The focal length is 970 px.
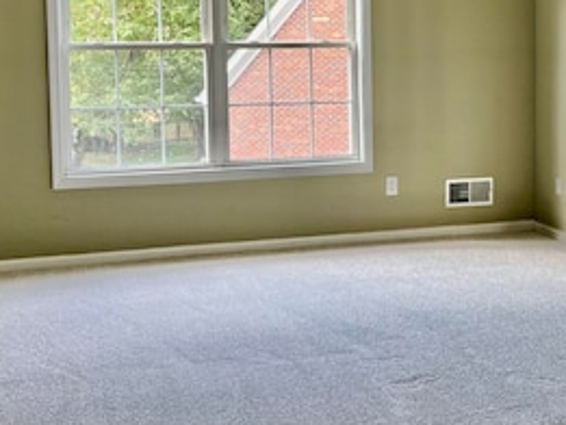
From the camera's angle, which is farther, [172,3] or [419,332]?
[172,3]

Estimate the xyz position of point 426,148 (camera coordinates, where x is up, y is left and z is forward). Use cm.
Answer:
(43, -96, 651)

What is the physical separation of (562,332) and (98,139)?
123 inches

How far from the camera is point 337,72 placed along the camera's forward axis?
639 centimetres

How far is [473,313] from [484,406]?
3.99 ft

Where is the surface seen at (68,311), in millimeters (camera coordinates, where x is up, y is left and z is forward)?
(-474, 1045, 5151)

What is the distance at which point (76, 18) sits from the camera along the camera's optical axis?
6017mm

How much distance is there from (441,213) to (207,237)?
1.57 meters

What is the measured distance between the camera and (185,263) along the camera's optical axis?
20.0 ft

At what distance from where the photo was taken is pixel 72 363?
4359 mm

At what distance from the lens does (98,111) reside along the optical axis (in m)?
6.12

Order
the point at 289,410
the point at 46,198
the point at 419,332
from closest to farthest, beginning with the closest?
1. the point at 289,410
2. the point at 419,332
3. the point at 46,198

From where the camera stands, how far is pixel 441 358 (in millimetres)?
4144

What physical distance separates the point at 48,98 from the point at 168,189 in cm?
89

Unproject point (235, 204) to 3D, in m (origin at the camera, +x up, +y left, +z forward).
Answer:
(0.06, 0.29, 6.35)

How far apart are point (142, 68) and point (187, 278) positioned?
53.7 inches

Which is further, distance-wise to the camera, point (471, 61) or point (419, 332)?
point (471, 61)

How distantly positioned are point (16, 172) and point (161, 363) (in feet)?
7.23

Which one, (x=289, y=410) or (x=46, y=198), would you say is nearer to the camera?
(x=289, y=410)

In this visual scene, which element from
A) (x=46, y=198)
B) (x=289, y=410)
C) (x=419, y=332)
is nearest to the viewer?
(x=289, y=410)

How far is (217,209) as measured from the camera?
6325mm

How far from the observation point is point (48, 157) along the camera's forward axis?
6030mm

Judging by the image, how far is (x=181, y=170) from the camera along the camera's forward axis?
20.4 feet
